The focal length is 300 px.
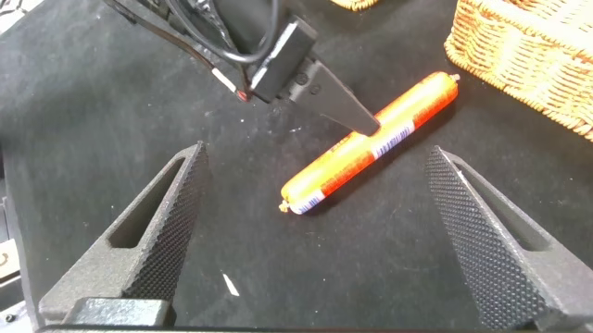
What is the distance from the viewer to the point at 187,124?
33.3 cm

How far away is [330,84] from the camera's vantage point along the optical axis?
192 mm

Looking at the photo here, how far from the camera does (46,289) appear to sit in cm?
30.5

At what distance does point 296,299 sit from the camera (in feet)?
0.747

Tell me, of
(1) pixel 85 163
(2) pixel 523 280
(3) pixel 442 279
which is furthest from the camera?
(1) pixel 85 163

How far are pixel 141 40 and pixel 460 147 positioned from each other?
43.2cm

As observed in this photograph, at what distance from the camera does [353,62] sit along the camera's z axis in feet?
0.974

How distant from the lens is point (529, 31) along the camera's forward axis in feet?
0.617

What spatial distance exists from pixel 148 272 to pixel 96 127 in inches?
14.73

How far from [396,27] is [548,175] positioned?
0.188 m

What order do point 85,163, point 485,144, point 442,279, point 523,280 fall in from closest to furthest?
point 523,280
point 442,279
point 485,144
point 85,163

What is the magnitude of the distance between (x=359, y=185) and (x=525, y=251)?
16.7 cm

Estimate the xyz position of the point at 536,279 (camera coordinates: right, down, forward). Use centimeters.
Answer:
(6.0, 2.7, 7.4)

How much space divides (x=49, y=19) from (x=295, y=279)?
2.145 feet

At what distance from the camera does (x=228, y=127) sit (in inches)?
12.38

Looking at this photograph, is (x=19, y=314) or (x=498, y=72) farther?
(x=19, y=314)

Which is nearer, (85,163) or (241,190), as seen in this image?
(241,190)

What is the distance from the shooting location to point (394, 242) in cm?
22.2

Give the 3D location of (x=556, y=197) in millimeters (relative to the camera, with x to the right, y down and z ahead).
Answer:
(176, 19, 200)

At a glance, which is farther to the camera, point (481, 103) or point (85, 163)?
point (85, 163)

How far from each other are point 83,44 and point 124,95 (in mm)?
173

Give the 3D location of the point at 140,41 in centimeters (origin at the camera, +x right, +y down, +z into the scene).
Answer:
(-22.0, -18.3, 42.6)

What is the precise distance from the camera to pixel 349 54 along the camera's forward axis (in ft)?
0.993
